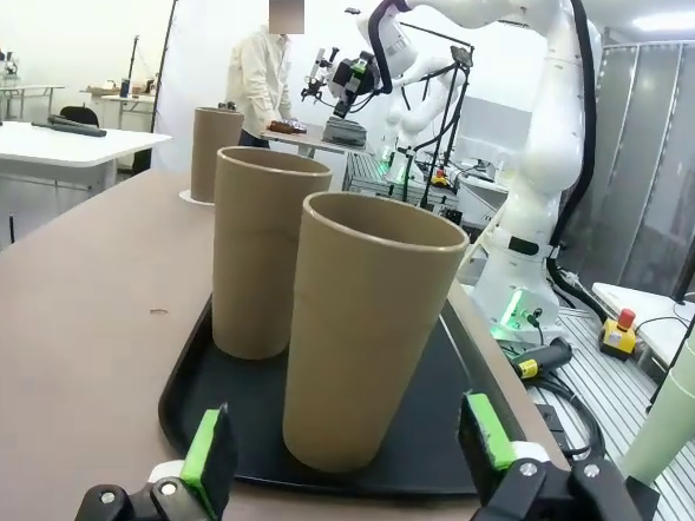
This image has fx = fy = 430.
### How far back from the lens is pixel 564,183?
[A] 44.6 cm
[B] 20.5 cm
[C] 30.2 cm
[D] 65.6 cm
D

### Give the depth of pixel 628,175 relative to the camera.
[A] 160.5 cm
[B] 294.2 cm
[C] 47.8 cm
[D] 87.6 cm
B

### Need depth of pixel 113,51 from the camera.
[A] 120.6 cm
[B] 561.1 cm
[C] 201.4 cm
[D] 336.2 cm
D

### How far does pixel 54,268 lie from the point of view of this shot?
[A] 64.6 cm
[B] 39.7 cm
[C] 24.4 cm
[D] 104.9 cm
B

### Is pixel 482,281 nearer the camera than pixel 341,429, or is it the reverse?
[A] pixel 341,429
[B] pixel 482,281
A

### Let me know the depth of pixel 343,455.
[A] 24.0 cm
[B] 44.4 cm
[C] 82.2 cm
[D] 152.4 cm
A

